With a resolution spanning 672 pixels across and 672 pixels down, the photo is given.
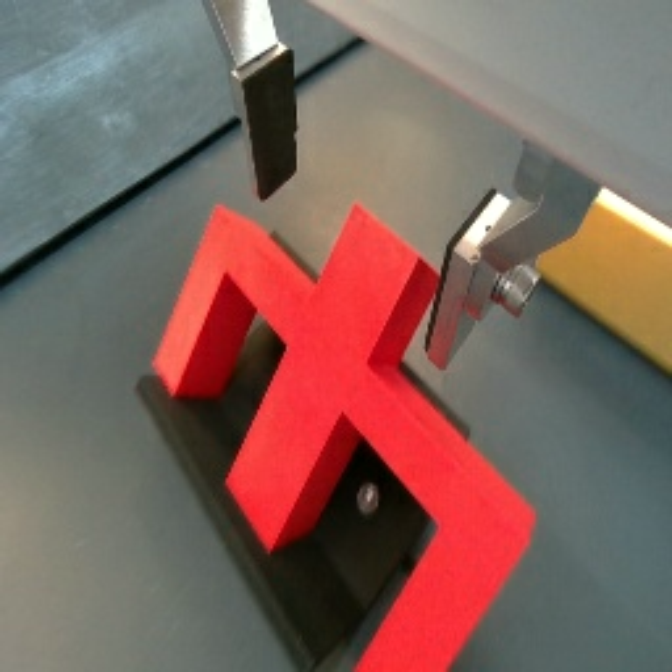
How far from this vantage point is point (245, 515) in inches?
6.40

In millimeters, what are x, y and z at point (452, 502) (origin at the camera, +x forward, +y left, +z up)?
(123, -37, -38)

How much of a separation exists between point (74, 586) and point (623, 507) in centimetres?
25.2

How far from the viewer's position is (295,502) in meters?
0.153

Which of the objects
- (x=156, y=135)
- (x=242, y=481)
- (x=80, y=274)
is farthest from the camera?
(x=156, y=135)

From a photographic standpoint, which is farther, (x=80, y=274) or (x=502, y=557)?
(x=80, y=274)

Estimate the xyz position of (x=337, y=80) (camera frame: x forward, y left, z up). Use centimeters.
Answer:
(36.6, -0.8, 17.2)

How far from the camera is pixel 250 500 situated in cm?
16.3

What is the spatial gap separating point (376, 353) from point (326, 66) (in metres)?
0.303

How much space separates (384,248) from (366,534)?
3.85 inches

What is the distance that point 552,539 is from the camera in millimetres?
182

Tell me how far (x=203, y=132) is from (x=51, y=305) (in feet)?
0.480

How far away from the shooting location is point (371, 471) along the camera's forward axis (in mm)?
194

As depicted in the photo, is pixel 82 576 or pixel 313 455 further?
pixel 82 576

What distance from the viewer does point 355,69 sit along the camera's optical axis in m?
0.372

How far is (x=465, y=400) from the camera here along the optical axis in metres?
0.216

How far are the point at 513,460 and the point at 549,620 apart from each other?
0.174 feet

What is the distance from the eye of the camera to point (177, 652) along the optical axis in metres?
0.170

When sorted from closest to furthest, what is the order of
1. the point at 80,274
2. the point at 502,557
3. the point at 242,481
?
the point at 502,557, the point at 242,481, the point at 80,274

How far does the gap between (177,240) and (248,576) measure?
0.193 m

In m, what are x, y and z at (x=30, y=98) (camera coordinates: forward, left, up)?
(0.274, 0.201, 0.120)

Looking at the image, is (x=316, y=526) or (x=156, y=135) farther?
(x=156, y=135)

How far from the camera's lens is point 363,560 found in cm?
17.7
